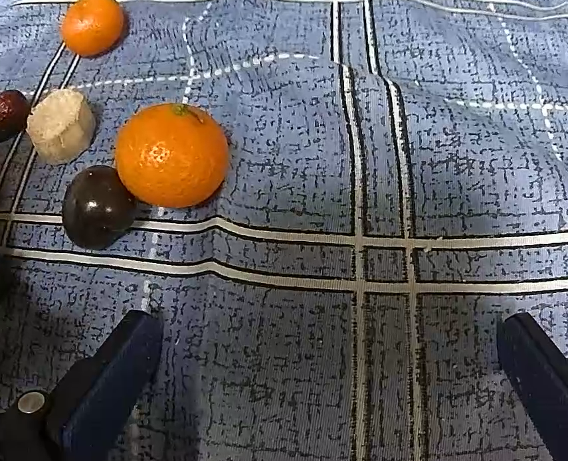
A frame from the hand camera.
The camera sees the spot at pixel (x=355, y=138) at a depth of 0.132m.
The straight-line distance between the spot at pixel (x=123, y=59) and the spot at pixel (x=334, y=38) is 0.102m.
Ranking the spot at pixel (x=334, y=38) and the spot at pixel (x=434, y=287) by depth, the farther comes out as the spot at pixel (x=334, y=38).
